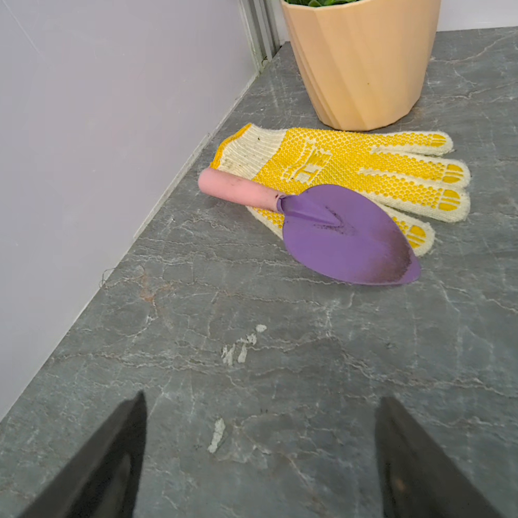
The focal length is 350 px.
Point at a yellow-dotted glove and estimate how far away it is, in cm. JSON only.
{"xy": [389, 168], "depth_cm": 30.4}
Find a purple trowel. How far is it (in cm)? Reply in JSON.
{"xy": [344, 237], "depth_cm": 25.5}
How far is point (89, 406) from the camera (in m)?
0.255
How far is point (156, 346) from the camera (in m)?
0.269
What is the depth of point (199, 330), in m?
0.267
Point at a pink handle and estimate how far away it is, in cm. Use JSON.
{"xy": [222, 185], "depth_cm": 33.1}
